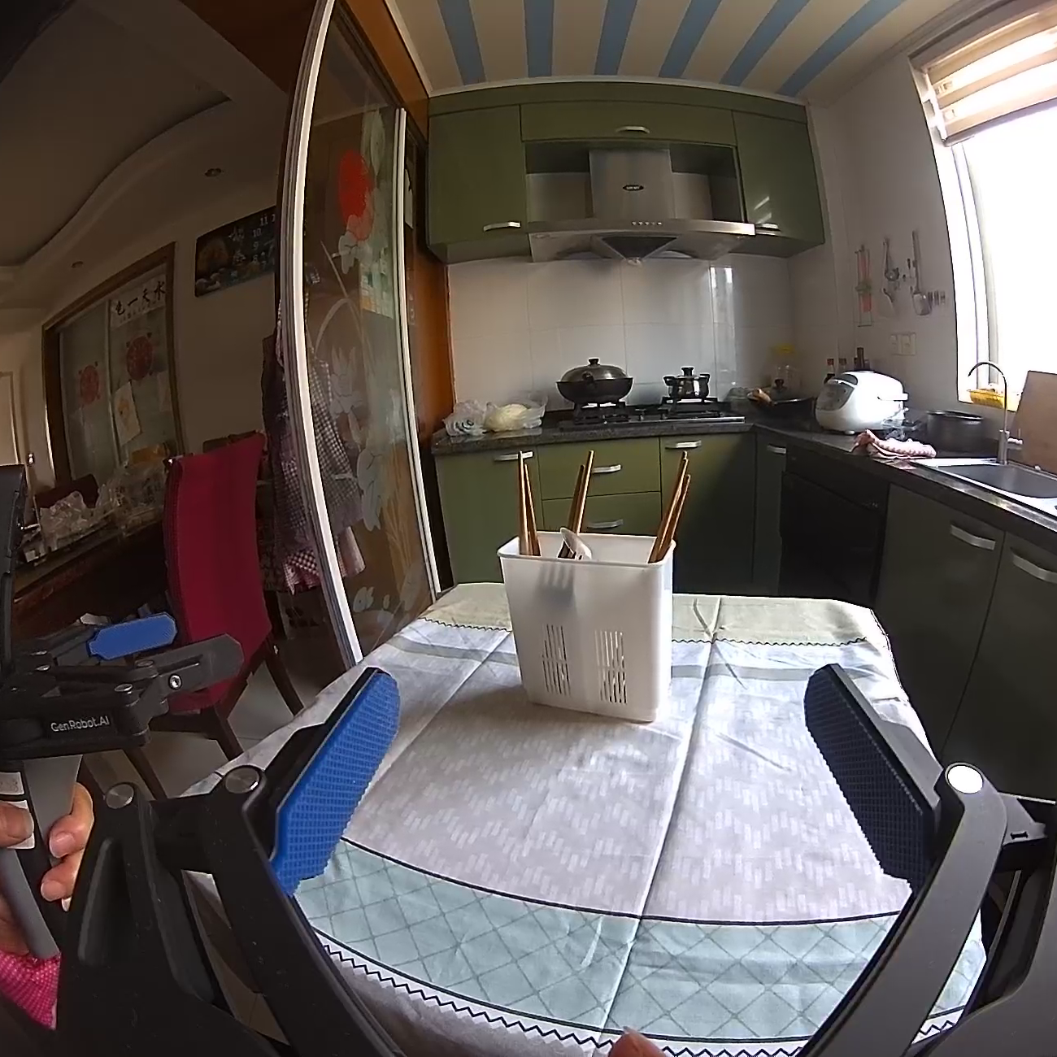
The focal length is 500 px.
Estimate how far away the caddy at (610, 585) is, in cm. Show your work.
True size ≈ 14.3 cm
Edges: (502, 575), (671, 591)
Apparent size = √((671 - 502)² + (591 - 575)²) = 170 px
Depth = focal length × true size / apparent size = 500 × 14.3 / 170 = 42.1 cm
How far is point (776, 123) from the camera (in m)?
1.611
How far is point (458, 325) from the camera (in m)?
2.197
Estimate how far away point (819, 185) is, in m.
1.724
